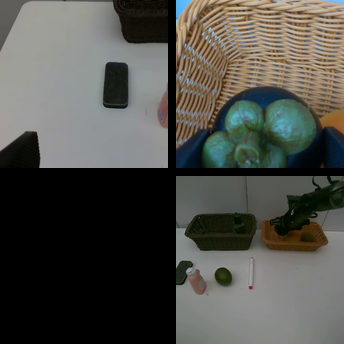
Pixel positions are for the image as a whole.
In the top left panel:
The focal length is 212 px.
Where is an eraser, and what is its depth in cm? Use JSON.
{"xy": [116, 84], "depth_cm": 37.8}
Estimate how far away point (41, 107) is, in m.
0.371
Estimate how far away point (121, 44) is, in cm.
45.7
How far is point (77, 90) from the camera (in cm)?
39.0
